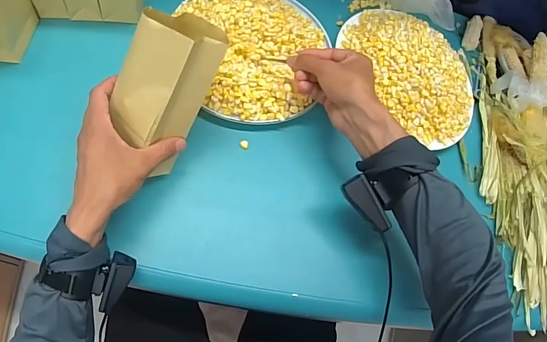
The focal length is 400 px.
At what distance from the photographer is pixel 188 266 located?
18.13 inches

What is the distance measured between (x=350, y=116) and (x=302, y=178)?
0.386ft

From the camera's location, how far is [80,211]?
0.362m

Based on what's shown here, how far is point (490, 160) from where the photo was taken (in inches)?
22.79

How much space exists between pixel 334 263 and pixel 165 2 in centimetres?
46.8

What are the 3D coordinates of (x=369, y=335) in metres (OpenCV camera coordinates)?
(0.341, 0.526, 1.220)

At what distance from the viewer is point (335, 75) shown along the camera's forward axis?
0.455 metres

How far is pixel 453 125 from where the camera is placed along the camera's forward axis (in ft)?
1.863

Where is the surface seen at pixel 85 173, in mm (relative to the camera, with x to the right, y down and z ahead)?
(-188, 3, 371)

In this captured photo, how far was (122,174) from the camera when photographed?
380 millimetres

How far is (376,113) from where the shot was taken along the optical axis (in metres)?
0.430

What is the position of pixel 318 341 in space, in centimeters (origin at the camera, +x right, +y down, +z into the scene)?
(9.7, 31.3, 70.1)

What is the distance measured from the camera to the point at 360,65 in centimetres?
46.7

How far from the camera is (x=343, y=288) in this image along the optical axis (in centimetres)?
49.1

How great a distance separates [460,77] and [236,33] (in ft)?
1.184

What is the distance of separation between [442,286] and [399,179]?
0.125 metres
